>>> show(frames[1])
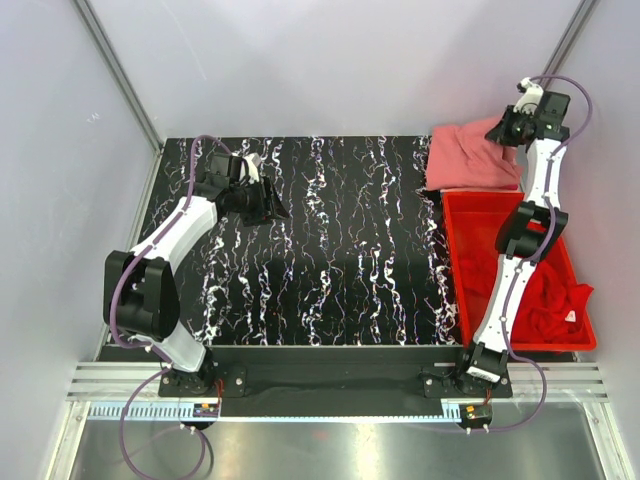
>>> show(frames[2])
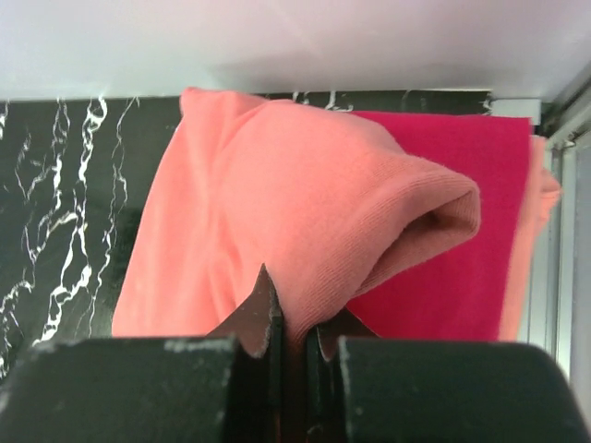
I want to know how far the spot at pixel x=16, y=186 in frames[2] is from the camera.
Approx. 39.2 cm

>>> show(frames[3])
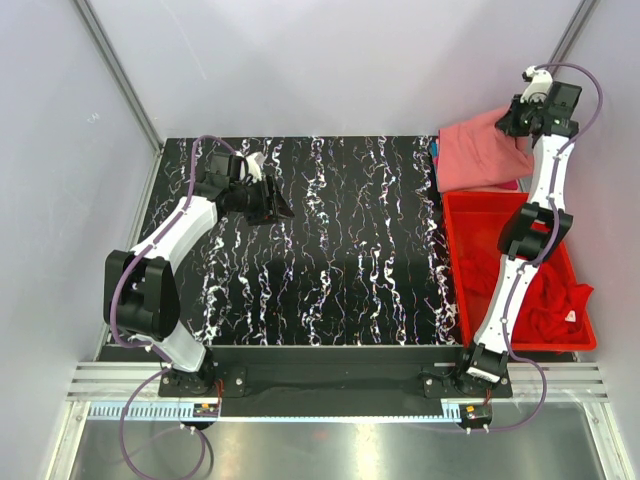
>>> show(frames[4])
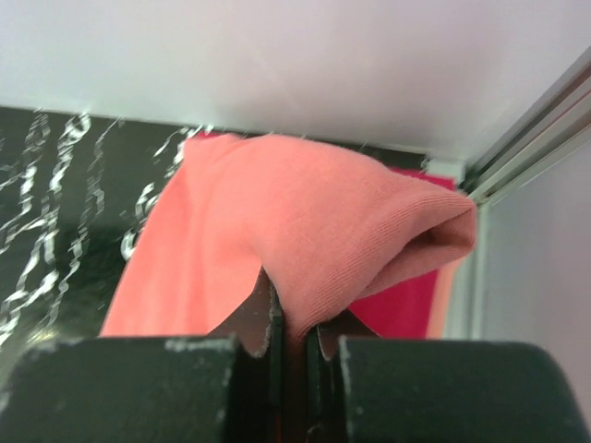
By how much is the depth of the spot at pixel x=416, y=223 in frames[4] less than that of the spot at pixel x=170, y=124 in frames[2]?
24.4 cm

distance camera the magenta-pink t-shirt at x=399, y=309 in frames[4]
Approx. 25.4 cm

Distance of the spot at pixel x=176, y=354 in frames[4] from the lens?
Approx. 3.3 cm

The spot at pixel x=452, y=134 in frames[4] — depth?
Approx. 30.6 cm

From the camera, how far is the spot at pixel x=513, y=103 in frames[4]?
Approx. 25.0 cm

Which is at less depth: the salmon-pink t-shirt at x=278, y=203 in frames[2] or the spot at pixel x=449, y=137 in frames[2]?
The salmon-pink t-shirt at x=278, y=203 in frames[2]

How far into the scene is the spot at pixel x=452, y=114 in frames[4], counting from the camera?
Approx. 27.6 cm

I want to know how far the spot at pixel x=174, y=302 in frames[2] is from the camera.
Approx. 23.1 cm

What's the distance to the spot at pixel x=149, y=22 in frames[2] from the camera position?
Approx. 23.9 cm

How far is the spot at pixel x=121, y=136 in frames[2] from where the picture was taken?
Approx. 36.3 cm

